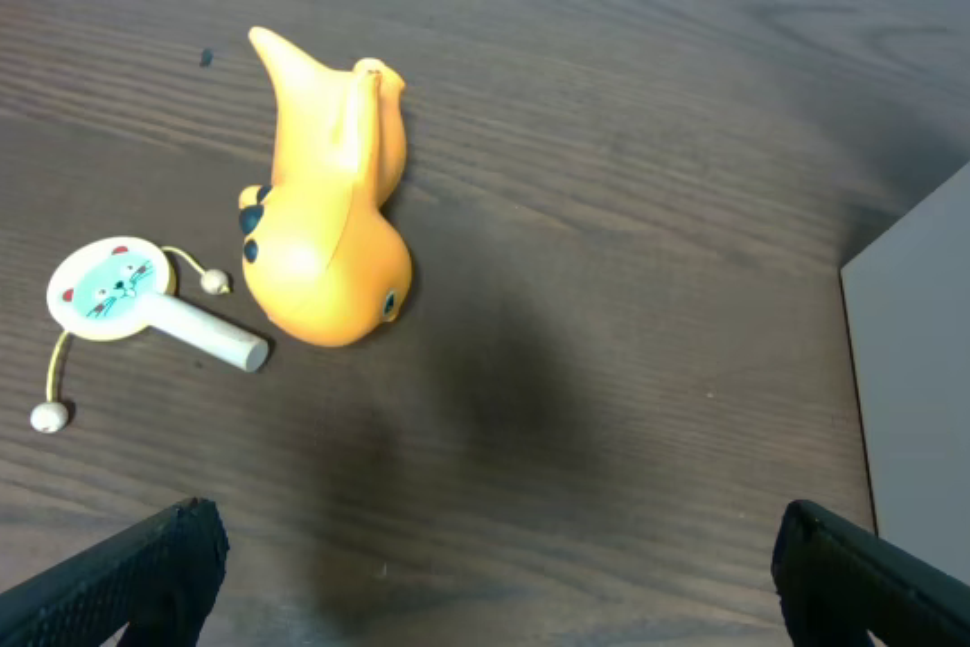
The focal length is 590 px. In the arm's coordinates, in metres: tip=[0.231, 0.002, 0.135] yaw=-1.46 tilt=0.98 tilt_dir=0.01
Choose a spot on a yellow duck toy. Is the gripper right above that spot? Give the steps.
Yellow duck toy: at (326, 250)
Where the gripper would land: (428, 599)
Offset right in the picture ~ -0.049 m
Offset up in the picture ~ 0.112 m
Picture right, in the arm's axes = (cos(yaw), sin(yaw)) = (cos(-1.46), sin(-1.46)) = (0.111, -0.994)
Picture up, in the arm's axes = (-sin(yaw), cos(yaw)) = (0.994, 0.111)
Move = offset right * picture right + offset up * picture up = -0.049 * (0.111, -0.994) + 0.112 * (0.994, 0.111) = (0.106, 0.061) m
Goal = tip + move = (0.231, 0.002) + (0.106, 0.061) = (0.337, 0.063) m
Distance to move = sqrt(0.106**2 + 0.061**2) = 0.122 m
Lined up (within 0.02 m)? 0.122 >= 0.02, so no
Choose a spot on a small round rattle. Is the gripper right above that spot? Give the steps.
Small round rattle: at (114, 281)
Where the gripper would land: (428, 599)
Offset right in the picture ~ -0.147 m
Offset up in the picture ~ 0.124 m
Picture right, in the arm's axes = (cos(yaw), sin(yaw)) = (cos(-1.46), sin(-1.46)) = (0.111, -0.994)
Picture up, in the arm's axes = (-sin(yaw), cos(yaw)) = (0.994, 0.111)
Move = offset right * picture right + offset up * picture up = -0.147 * (0.111, -0.994) + 0.124 * (0.994, 0.111) = (0.107, 0.160) m
Goal = tip + move = (0.231, 0.002) + (0.107, 0.160) = (0.338, 0.162) m
Distance to move = sqrt(0.107**2 + 0.160**2) = 0.192 m
Lined up (within 0.02 m)? 0.192 >= 0.02, so no
